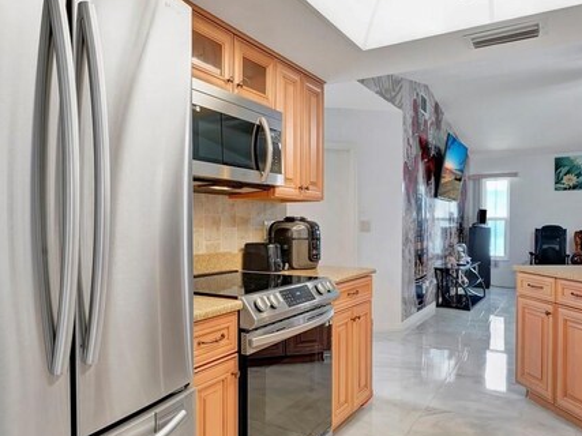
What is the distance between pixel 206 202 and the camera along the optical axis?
2544 millimetres

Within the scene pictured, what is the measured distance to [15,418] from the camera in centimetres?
76

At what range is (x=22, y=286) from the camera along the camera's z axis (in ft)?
2.53

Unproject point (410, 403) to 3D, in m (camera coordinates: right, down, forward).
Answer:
(0.83, 1.30, 3.06)

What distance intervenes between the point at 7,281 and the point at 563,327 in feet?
10.1

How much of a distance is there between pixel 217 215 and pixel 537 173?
325 inches

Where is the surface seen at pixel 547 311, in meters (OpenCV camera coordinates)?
(1.67, 0.62, 2.99)

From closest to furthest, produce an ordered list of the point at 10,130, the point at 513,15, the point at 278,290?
the point at 10,130
the point at 278,290
the point at 513,15

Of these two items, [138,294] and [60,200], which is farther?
[138,294]

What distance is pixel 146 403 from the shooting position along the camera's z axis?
105 cm

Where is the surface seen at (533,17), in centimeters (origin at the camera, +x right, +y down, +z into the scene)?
(117, -97, 230)

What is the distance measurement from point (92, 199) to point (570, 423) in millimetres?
3140

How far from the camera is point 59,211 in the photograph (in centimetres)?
83

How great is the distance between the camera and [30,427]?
2.56 ft

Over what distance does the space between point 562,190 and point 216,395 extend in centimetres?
907

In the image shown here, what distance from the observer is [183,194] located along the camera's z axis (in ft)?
3.95

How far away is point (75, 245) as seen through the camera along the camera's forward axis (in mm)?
835

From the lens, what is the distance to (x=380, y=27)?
8.18ft

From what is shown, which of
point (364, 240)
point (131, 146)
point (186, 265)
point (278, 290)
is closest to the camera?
point (131, 146)

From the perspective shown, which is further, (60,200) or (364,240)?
(364,240)

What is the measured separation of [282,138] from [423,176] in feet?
12.7

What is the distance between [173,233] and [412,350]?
3.78 m

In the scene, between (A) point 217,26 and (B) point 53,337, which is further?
(A) point 217,26
